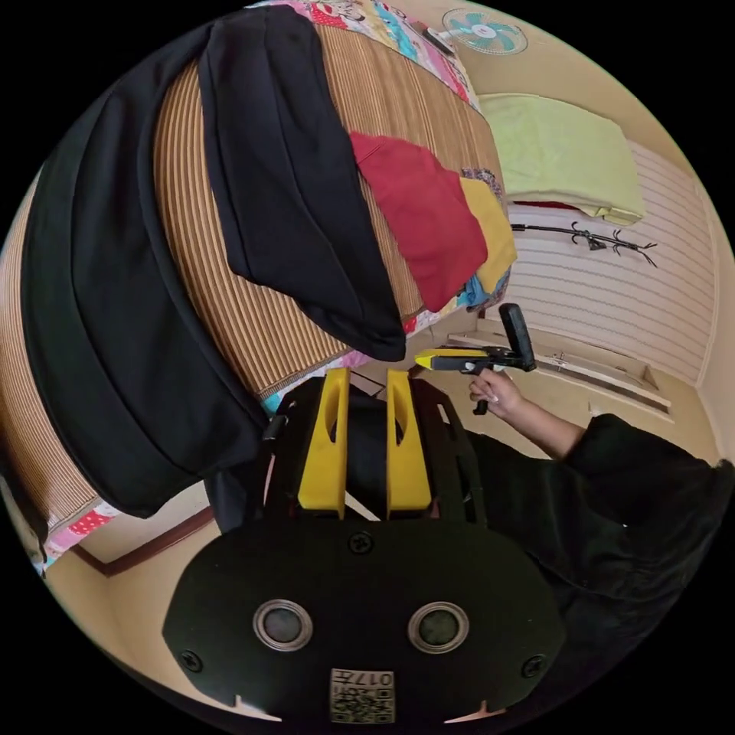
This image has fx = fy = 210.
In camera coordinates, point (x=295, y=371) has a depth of 10.3 in.
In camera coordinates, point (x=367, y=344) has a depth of 11.5 in.
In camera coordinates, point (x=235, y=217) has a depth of 6.0 in.
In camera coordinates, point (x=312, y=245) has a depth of 8.2 in.
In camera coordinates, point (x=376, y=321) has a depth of 11.1 in.
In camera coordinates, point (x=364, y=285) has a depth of 10.8 in.
